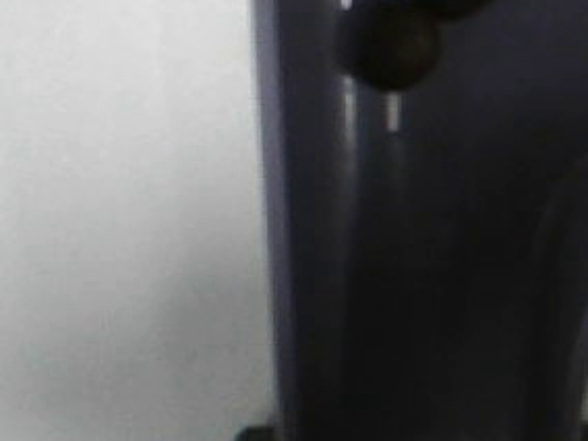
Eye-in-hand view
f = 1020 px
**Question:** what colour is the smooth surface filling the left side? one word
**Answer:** Grey

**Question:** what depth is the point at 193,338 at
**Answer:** Close to 13.7 cm.

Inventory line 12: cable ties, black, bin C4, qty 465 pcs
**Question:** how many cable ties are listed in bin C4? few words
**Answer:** 465 pcs

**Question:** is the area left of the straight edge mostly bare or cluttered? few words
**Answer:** mostly bare

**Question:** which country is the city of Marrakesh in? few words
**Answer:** Morocco

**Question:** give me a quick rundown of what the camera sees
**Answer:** A dark, purplish object with a straight left edge and some glossy highlights fills most of the right side, with dark rounded shapes at its top. To the left is a plain pale surface that gets darker toward the bottom. The view is close up and blurry, so it's hard to say what the dark object is.

